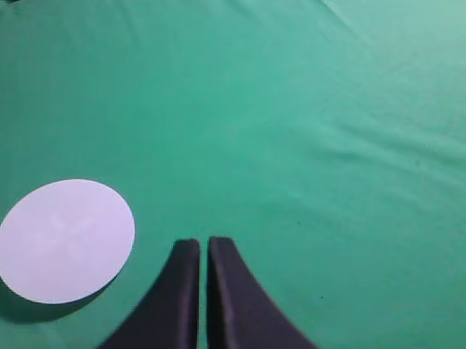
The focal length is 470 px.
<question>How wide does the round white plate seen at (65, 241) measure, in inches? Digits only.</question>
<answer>4.5</answer>
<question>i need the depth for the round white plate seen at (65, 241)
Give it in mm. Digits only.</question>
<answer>401</answer>
